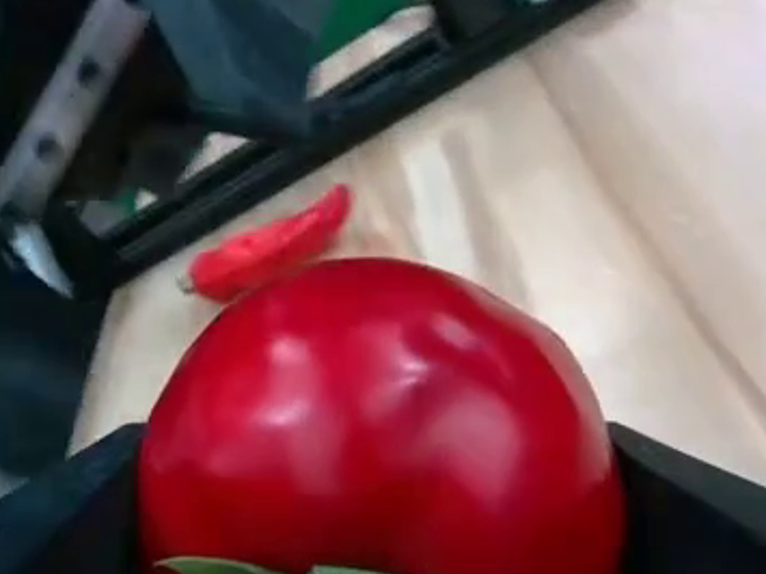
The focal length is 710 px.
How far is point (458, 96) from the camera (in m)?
0.488
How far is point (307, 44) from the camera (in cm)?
11.1
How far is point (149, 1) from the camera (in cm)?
10.0
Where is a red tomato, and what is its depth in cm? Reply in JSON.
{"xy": [378, 430], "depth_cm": 7.5}
